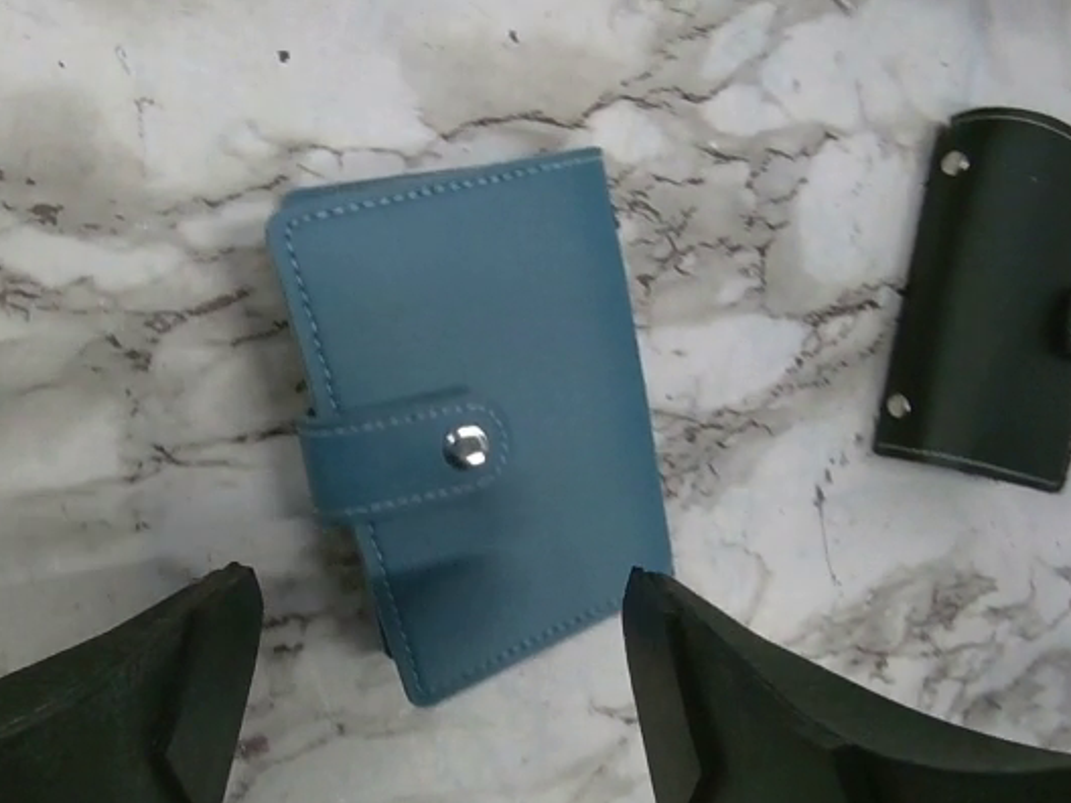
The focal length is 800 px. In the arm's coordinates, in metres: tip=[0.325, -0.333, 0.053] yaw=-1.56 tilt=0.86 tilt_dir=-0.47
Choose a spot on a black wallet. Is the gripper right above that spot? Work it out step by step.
Black wallet: at (1007, 319)
Going straight down, the gripper lands at: (404, 572)
Gap right in the image: about 0.193 m
Gap up in the image: about 0.059 m
Image right, in the arm's axes = (cos(yaw), sin(yaw)) = (cos(-1.56), sin(-1.56)) = (0.011, -1.000)
Image up, in the arm's axes = (-sin(yaw), cos(yaw)) = (1.000, 0.011)
Move = gap right * image right + gap up * image up = 0.193 * (0.011, -1.000) + 0.059 * (1.000, 0.011) = (0.061, -0.192) m
Target = tip + move = (0.325, -0.333) + (0.061, -0.192) = (0.386, -0.525) m
Length of the move = sqrt(0.061^2 + (-0.192)^2) = 0.201 m
Lined up (within 0.02 m)? 0.201 >= 0.02, so no
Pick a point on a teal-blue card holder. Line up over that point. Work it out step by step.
Teal-blue card holder: at (469, 420)
Going straight down, the gripper lands at: (404, 572)
Gap right in the image: about 0.013 m
Gap up in the image: about 0.032 m
Image right, in the arm's axes = (cos(yaw), sin(yaw)) = (cos(-1.56), sin(-1.56)) = (0.011, -1.000)
Image up, in the arm's axes = (-sin(yaw), cos(yaw)) = (1.000, 0.011)
Move = gap right * image right + gap up * image up = 0.013 * (0.011, -1.000) + 0.032 * (1.000, 0.011) = (0.032, -0.013) m
Target = tip + move = (0.325, -0.333) + (0.032, -0.013) = (0.357, -0.346) m
Length of the move = sqrt(0.032^2 + (-0.013)^2) = 0.035 m
Lined up before moving (within 0.02 m)? 0.035 >= 0.02, so no
